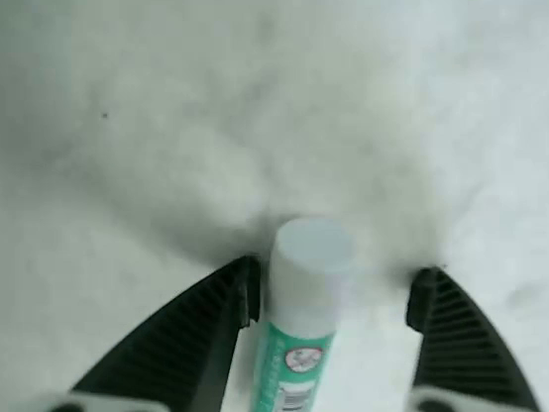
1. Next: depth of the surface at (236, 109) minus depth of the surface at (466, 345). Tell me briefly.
2.6 centimetres behind.
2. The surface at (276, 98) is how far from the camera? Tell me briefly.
Maybe 11.9 centimetres.
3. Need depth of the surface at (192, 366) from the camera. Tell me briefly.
Estimated at 9.2 centimetres.
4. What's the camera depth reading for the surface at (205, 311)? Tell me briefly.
The surface at (205, 311) sits about 10.8 centimetres away.
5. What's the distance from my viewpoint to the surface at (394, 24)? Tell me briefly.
I'd say 10.7 centimetres.
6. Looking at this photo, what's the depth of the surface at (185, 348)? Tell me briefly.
Close to 9.7 centimetres.
